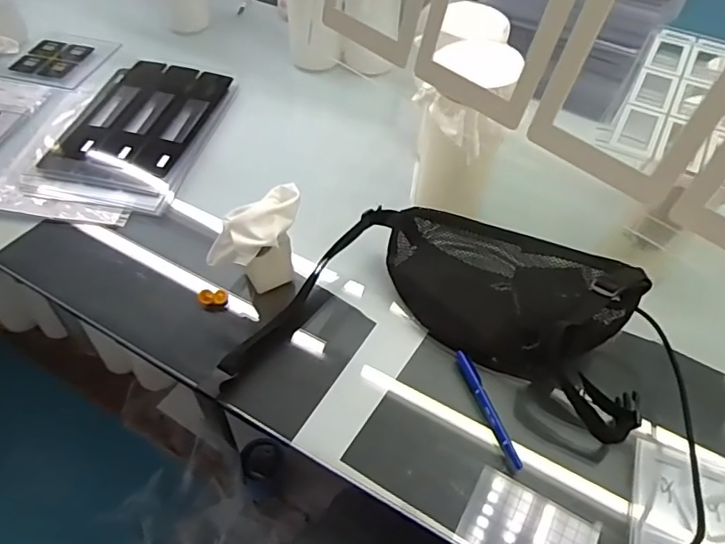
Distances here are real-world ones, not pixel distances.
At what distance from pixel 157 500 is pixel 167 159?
0.81 meters

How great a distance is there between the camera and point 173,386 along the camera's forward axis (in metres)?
1.27

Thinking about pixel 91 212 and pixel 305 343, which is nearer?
pixel 91 212

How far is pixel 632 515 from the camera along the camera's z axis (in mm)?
535

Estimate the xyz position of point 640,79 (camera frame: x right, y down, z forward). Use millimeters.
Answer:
(317, -219, 629)

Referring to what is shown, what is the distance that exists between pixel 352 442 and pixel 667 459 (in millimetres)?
343

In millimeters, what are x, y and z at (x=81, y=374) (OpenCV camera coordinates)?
(-767, 281, 1427)

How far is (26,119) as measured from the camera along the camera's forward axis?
925 mm

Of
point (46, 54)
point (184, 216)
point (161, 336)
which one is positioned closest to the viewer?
point (161, 336)

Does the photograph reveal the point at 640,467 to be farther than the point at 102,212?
No

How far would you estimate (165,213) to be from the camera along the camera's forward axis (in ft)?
2.61

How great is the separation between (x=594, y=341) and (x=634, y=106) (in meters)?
0.26

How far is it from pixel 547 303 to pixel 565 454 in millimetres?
177

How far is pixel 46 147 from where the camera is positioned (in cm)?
87.4

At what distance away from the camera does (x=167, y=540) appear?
3.404ft

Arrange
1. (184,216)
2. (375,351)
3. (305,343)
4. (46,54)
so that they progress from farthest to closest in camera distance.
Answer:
(305,343), (46,54), (184,216), (375,351)

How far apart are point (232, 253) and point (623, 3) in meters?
0.67

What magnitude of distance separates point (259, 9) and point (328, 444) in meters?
1.06

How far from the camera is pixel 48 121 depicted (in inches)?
36.91

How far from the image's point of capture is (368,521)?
0.70 metres

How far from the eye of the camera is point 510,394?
702mm

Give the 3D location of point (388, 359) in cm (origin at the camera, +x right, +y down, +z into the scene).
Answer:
(3.0, 10.6, 64.7)

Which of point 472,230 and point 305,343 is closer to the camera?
point 472,230
